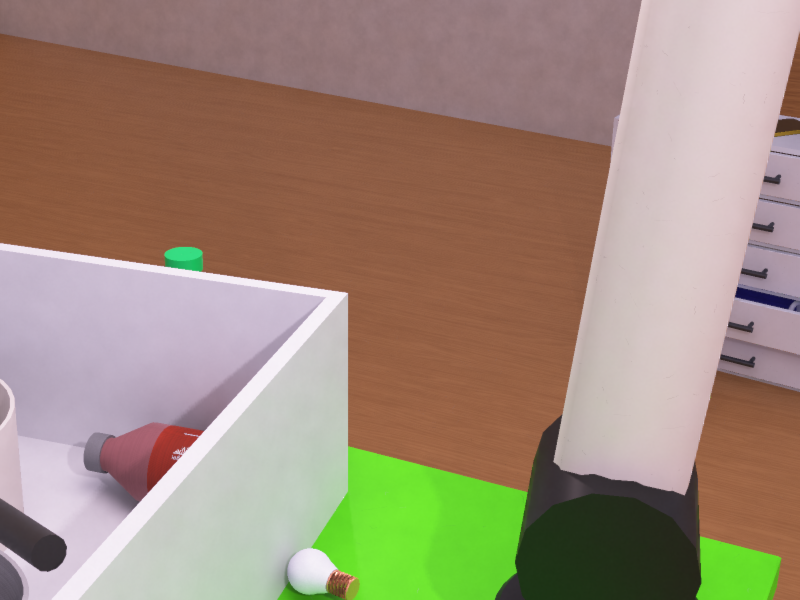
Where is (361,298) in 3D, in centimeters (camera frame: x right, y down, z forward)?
(-8.7, -0.3, 299.7)

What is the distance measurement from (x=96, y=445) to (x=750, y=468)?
1602mm

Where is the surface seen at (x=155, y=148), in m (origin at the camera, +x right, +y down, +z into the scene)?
(-0.736, -0.456, 3.982)

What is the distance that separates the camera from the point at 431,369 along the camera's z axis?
8.794 ft

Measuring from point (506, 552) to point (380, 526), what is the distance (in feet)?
0.320

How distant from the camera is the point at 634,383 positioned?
73.2 cm

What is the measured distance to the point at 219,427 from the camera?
78.4cm

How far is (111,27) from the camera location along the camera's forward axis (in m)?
4.996

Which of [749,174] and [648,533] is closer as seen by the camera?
[749,174]

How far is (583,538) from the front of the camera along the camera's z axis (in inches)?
29.84

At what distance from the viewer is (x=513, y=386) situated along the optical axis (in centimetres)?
261.9

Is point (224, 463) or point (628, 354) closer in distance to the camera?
point (628, 354)

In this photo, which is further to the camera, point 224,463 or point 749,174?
point 224,463

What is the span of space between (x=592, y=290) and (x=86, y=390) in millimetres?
486

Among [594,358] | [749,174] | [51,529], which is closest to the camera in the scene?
[749,174]

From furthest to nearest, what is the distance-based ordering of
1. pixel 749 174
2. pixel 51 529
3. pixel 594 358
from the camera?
1. pixel 51 529
2. pixel 594 358
3. pixel 749 174

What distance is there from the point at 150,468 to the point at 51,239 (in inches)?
95.86

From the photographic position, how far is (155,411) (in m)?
1.048

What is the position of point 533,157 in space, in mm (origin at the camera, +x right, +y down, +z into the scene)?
(400, -427, 3960)

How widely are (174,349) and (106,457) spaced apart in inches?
3.78

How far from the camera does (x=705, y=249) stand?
696 mm

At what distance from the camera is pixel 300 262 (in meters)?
3.185

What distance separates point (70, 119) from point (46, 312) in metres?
3.347
